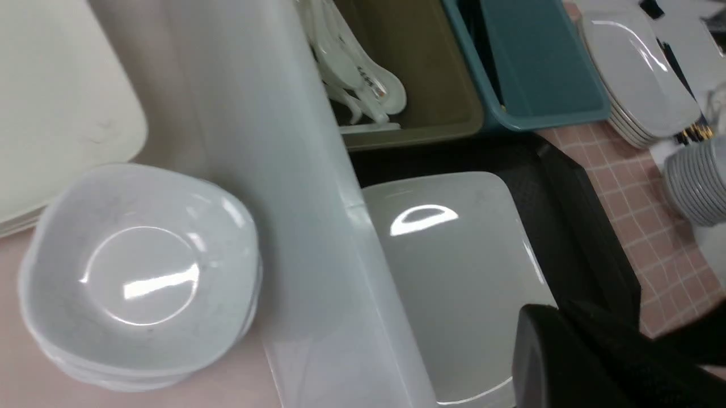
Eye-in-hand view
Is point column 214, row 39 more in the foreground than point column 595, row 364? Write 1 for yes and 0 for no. 0
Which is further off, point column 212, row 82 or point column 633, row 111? My answer is point column 633, row 111.
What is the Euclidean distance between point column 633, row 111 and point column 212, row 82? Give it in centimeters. I'd say 65.4 centimetres.
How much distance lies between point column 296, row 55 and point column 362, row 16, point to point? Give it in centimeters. Roughly 29.3 centimetres.
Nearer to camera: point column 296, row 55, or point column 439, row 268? Point column 296, row 55.
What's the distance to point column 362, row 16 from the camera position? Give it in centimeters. It's about 59.8 centimetres away.
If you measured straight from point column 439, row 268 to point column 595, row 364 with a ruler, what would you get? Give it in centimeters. It comes to 43.0 centimetres.
